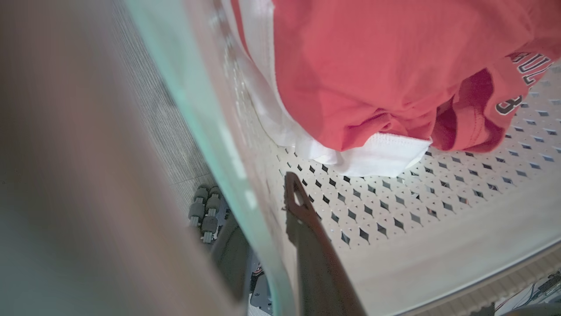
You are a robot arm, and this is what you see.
[INFO] closer: the spot at pixel (410,94) or the spot at pixel (475,133): the spot at pixel (410,94)
[INFO] depth reading for the spot at pixel (495,138): 189 mm
[INFO] d(the spot at pixel (410,94), the spot at pixel (495,138)): 124 mm
